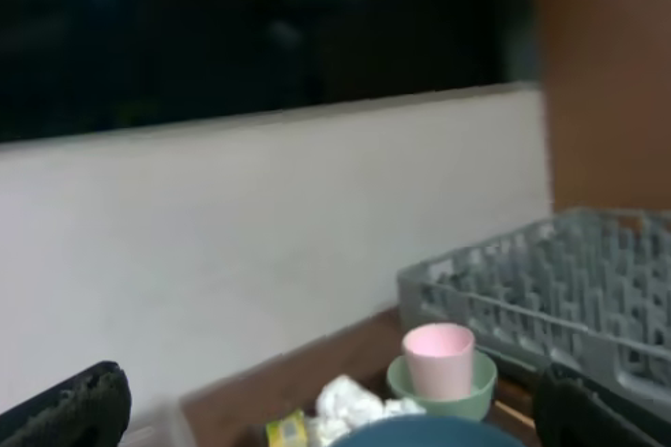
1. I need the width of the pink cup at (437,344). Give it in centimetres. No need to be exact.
7 cm
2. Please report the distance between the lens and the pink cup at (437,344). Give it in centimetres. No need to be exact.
Close to 51 cm.
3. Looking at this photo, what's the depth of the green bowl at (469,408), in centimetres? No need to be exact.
The depth is 45 cm.
